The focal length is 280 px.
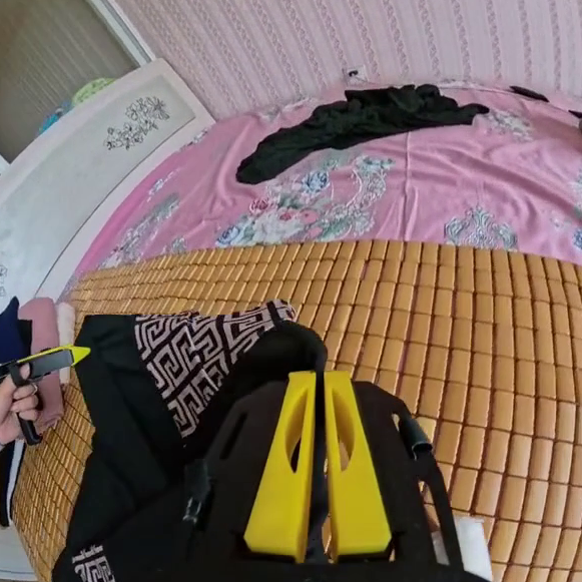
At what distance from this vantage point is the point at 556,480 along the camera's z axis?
126mm

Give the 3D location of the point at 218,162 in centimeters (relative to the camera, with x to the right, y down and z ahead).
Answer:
(-22.6, -41.0, 85.0)

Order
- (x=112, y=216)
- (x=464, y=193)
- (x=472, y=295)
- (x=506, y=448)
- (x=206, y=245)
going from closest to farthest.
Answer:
(x=506, y=448)
(x=472, y=295)
(x=464, y=193)
(x=206, y=245)
(x=112, y=216)

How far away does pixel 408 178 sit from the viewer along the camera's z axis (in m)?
0.443

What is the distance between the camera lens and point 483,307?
25.4 cm

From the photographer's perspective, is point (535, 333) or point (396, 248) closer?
point (535, 333)

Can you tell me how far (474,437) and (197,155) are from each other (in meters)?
1.188

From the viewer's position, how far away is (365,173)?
1.630ft

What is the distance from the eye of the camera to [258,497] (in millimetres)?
57

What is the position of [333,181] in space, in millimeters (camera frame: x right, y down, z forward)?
(74, -207, 515)

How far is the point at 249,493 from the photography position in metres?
0.058

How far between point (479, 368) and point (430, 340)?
0.187 ft

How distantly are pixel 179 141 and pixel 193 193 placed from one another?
67.3cm

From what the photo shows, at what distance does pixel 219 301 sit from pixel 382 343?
25.7 cm

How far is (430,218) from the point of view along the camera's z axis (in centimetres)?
36.5

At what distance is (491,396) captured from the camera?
197 millimetres

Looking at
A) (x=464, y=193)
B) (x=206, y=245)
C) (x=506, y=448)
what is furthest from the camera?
(x=206, y=245)

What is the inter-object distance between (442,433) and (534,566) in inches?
5.87

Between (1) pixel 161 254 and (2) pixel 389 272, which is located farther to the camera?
(1) pixel 161 254

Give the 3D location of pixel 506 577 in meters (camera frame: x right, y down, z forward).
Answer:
(0.169, 0.208, 0.093)

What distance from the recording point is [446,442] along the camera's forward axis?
18.9cm

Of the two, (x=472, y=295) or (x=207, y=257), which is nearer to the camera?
(x=472, y=295)

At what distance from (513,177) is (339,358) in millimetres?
424
